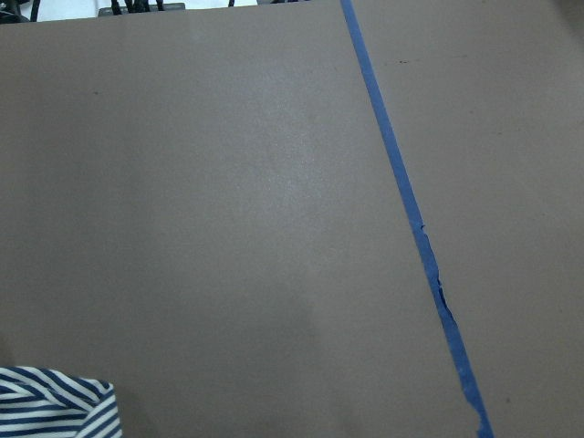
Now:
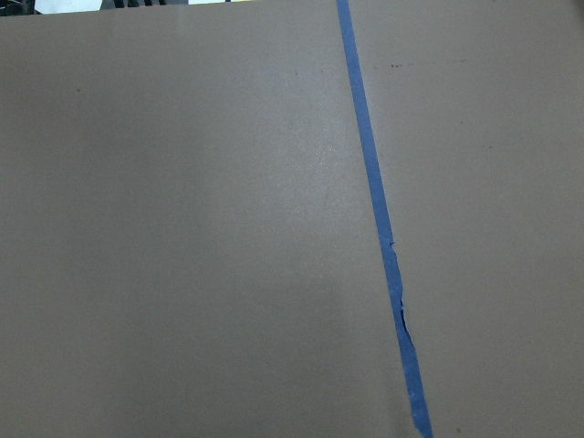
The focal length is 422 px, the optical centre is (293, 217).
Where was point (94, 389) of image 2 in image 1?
[140, 390]
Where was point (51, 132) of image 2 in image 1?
[71, 135]
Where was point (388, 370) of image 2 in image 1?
[434, 347]
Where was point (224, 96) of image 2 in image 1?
[244, 94]
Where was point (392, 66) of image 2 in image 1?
[401, 62]
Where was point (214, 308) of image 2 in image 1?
[257, 300]
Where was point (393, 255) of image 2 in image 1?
[425, 238]
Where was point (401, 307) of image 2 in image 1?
[439, 286]
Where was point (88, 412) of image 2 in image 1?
[136, 415]
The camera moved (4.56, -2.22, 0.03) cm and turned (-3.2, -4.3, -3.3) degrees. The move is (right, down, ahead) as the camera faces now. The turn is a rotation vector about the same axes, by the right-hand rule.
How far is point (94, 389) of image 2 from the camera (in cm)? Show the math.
Match in image 1: (140, 390)
Lens distortion: small
Without the rotation = (140, 390) rotated by (3.2, 4.3, 3.3) degrees = (169, 352)
Parallax in x = 169 - 94 = 75 px
Pixels from centre = 169 - 293 = -124 px
Depth = (focal length * move right - pixels from centre * move ahead) / parallax = (422 * 4.56 - (-124) * 0.03) / 75 = (1924.32 - (-3.72)) / 75 = 1928.04 / 75 = 25.7 cm
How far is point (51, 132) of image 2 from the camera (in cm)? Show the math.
Match in image 1: (71, 135)
Lens distortion: small
Without the rotation = (71, 135) rotated by (3.2, 4.3, 3.3) degrees = (113, 102)
Parallax in x = 113 - 51 = 62 px
Pixels from centre = 113 - 293 = -180 px
Depth = (focal length * move right - pixels from centre * move ahead) / parallax = (422 * 4.56 - (-180) * 0.03) / 62 = (1924.32 - (-5.4)) / 62 = 1929.72 / 62 = 31.1 cm
